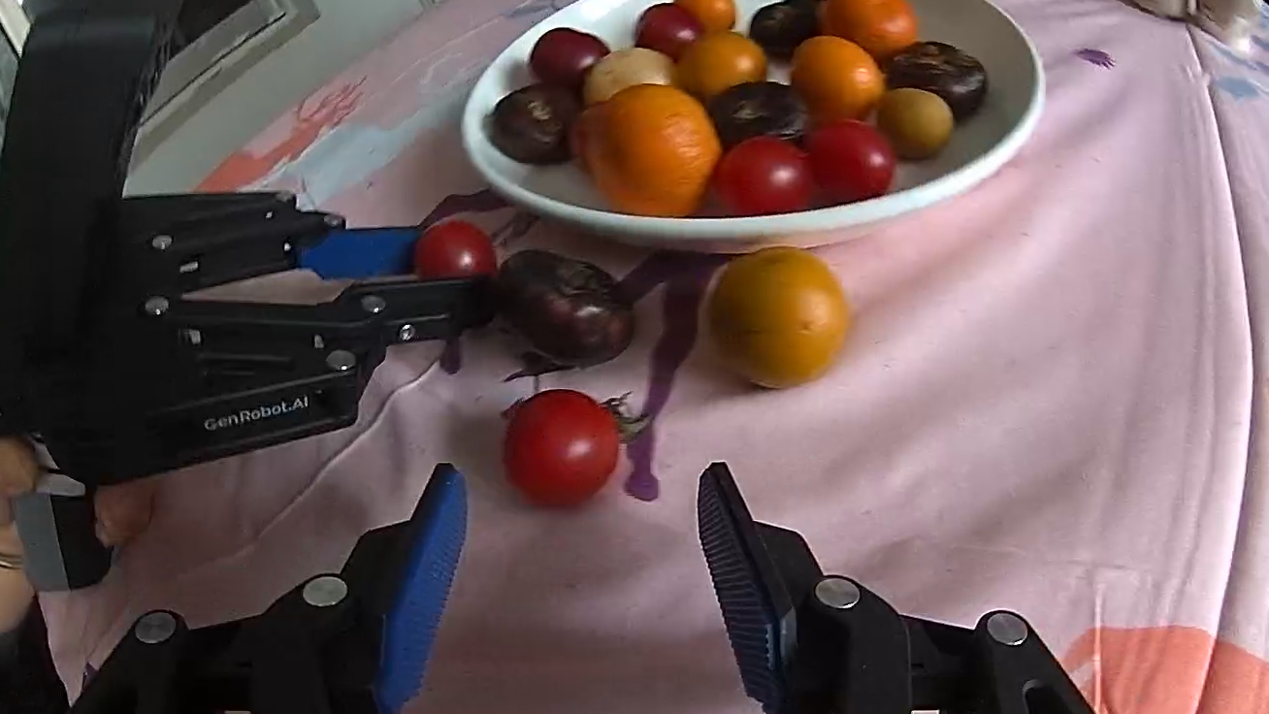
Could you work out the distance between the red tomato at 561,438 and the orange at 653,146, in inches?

3.8

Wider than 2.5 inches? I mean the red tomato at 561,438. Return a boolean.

false

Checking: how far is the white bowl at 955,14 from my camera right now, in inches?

8.7

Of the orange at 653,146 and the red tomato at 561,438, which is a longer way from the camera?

orange

